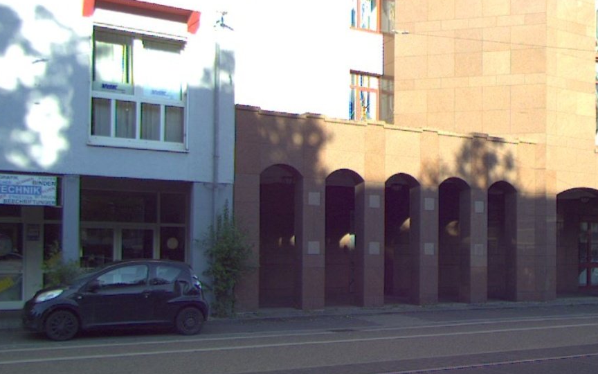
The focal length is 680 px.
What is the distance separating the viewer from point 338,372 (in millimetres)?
9390

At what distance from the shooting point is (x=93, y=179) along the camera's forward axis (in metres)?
15.7

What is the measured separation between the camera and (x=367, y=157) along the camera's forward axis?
60.7 ft

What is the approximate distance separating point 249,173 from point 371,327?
4.71 metres

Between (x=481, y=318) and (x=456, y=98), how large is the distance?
7.51 meters

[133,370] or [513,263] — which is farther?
[513,263]

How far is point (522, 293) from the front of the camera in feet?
66.9

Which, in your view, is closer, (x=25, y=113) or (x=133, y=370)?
(x=133, y=370)

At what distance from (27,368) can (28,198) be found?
513 cm

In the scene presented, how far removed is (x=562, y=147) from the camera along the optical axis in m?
21.6

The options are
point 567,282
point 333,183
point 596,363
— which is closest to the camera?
point 596,363

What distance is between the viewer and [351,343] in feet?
41.9

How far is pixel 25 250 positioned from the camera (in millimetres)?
17850

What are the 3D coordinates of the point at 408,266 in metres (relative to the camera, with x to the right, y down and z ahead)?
(3.17, 2.19, 19.21)

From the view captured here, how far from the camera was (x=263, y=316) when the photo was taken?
17.1 metres

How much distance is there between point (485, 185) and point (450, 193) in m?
3.21

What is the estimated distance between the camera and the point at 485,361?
947 centimetres

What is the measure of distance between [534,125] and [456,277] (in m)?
5.34

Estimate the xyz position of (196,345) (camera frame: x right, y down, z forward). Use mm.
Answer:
(-1962, 2999, 13513)

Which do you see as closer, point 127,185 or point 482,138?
point 127,185

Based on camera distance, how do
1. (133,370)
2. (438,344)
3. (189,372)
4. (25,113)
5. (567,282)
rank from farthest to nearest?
(567,282)
(25,113)
(438,344)
(133,370)
(189,372)

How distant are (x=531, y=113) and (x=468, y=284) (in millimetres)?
5657

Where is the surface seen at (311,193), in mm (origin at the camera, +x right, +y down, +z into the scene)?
(356, 165, 17773)
